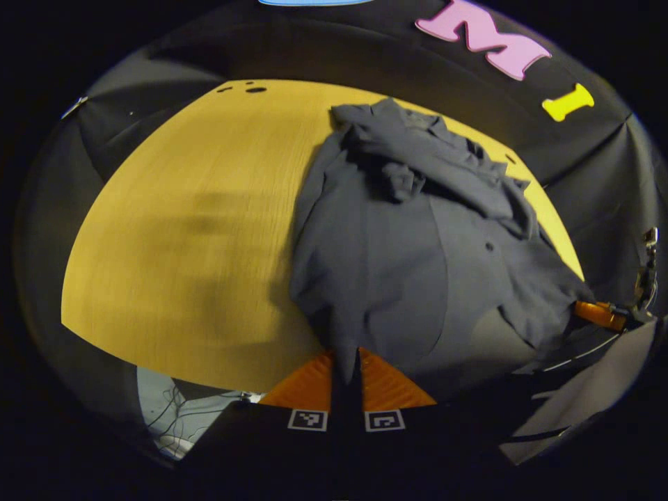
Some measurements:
What's the distance to the grey garment seen at (390, 257) from the camera position in m? A rough figure will do. Digits only. -> 0.20
Range to the spot at (469, 110) in m? A rough figure will do. Digits only. -> 0.41
Depth of the spot at (255, 303) from the viewer in m? A rough figure will do. Digits only. -> 0.18
What's nearer the camera in this picture, the spot at (270, 175) or the spot at (410, 367)? -> spot at (410, 367)
